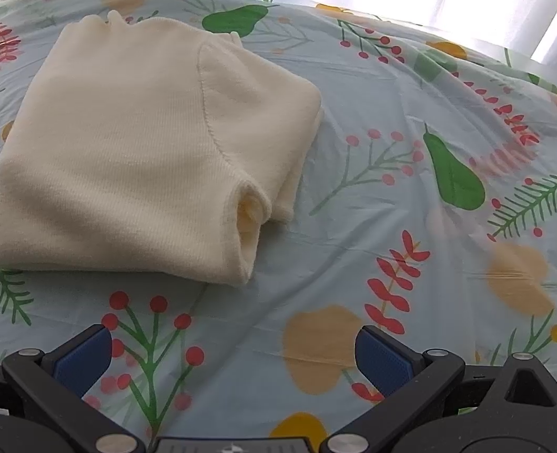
<question>what is distance of pixel (454, 318) to the camera
Write numbers in words.</question>
<answer>Twenty-five centimetres.</answer>
<question>How far away does pixel (235, 41) sit from the point where this was shot? Write numbers in words.</question>
<answer>Thirty-six centimetres.</answer>
<question>Estimate the distance from the camera to pixel (448, 121). Write numbers in words.</question>
<answer>Thirty-six centimetres.</answer>
<question>Okay, pixel (556, 365) versus pixel (328, 136): which one's closer to the camera?</question>
<answer>Pixel (556, 365).</answer>
<question>What distance is pixel (395, 362) from the camera at? Write numbers in words.</question>
<answer>Eleven centimetres.</answer>
<question>distance from camera to pixel (310, 45)? Write numbers in words.</question>
<answer>Thirty-nine centimetres.</answer>
